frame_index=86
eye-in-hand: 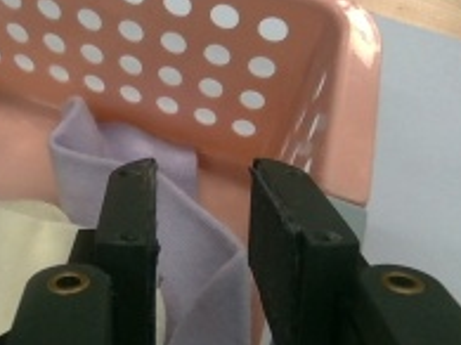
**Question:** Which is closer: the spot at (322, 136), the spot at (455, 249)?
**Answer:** spot at (322, 136)

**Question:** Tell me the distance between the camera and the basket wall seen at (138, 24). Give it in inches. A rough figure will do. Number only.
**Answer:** 6

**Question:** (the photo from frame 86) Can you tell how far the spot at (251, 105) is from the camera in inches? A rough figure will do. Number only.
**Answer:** 7

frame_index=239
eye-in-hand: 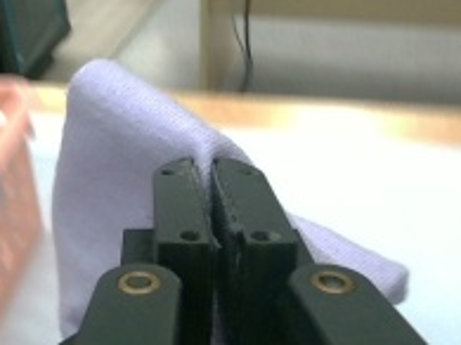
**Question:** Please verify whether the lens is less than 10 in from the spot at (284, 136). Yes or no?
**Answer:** no

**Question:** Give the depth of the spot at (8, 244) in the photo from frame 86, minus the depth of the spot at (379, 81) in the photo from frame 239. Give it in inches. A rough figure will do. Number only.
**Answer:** -68

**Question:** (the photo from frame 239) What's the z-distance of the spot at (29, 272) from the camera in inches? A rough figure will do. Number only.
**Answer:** 9

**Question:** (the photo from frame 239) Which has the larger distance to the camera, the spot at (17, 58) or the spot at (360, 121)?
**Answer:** spot at (17, 58)

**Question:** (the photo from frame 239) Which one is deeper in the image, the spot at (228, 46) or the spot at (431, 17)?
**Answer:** spot at (228, 46)

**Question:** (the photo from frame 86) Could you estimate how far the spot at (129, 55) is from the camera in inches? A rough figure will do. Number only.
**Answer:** 7

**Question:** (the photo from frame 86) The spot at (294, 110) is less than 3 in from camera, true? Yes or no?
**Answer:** no

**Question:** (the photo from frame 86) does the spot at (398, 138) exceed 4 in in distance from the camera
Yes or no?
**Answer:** yes

